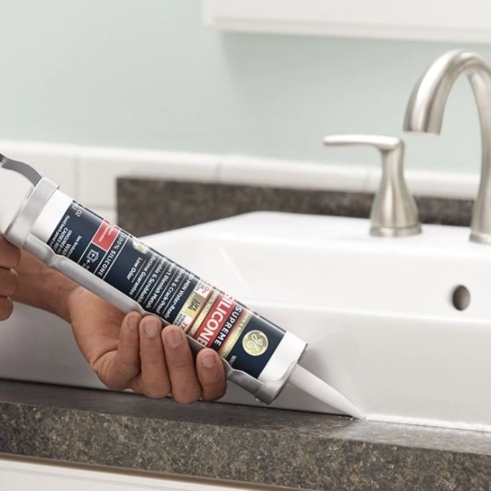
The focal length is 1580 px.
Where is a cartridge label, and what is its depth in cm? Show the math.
Pixel: (166, 290)
Edges: (58, 223), (270, 355)
Size in the image = sqrt((270 - 58)**2 + (355 - 223)**2) = 250 px
Physical size ~ 19.0 cm
Distance = focal length * physical size / size in the image = 1580 * 19.0 / 250 = 120.1 cm
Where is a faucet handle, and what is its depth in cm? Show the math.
Pixel: (390, 188)
Edges: (367, 134), (405, 235)
Size in the image = sqrt((405 - 367)**2 + (235 - 134)**2) = 108 px
Physical size ~ 10.5 cm
Distance = focal length * physical size / size in the image = 1580 * 10.5 / 108 = 153.6 cm
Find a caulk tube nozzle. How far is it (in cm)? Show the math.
Pixel: (323, 392)
Edges: (293, 372), (363, 417)
Size in the image = sqrt((363 - 293)**2 + (417 - 372)**2) = 83 px
Physical size ~ 6.5 cm
Distance = focal length * physical size / size in the image = 1580 * 6.5 / 83 = 123.7 cm
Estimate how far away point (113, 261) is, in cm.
119.8
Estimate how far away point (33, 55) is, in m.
1.759
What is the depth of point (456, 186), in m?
1.626
